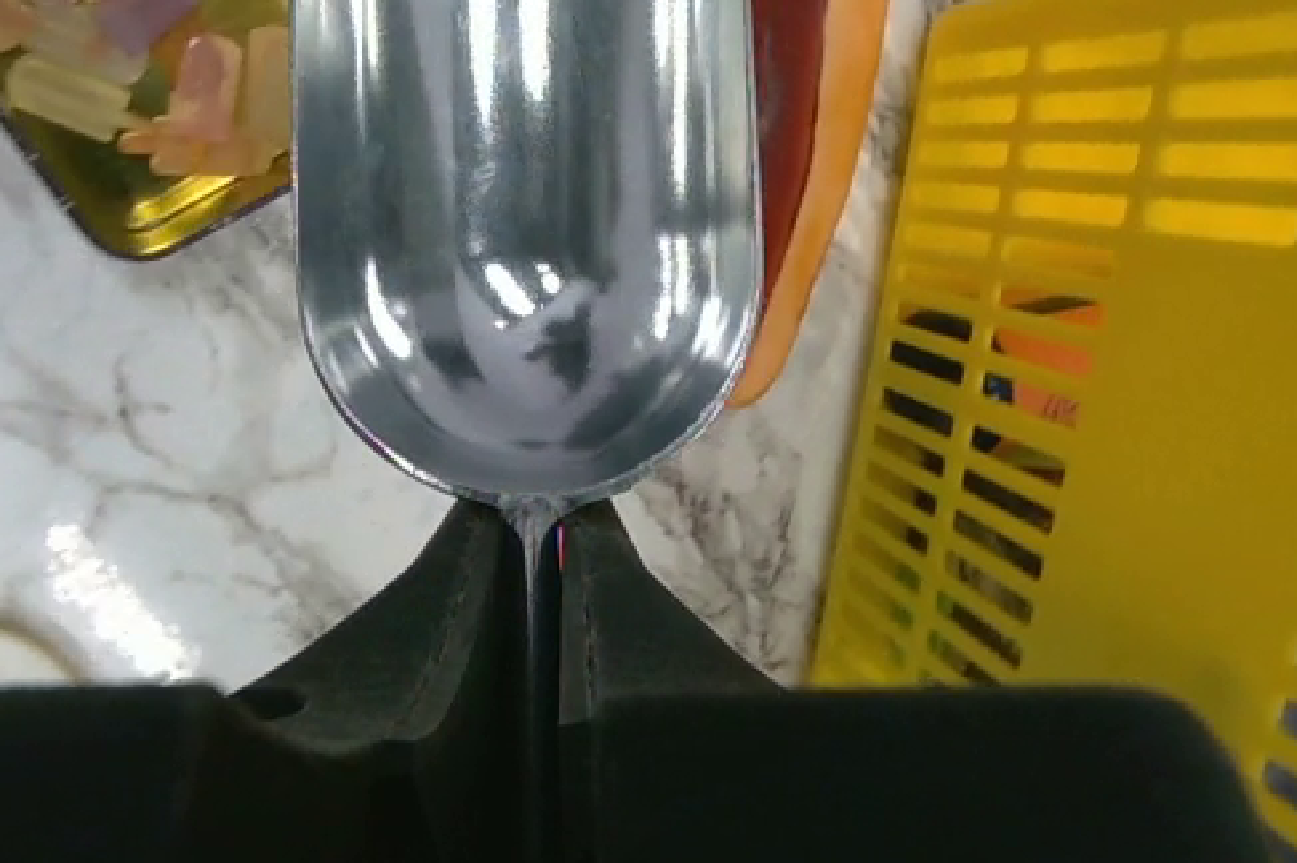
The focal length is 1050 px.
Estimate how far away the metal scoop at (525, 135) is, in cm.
12.7
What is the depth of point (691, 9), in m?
0.125
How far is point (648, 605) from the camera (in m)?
0.095
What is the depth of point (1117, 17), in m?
0.291
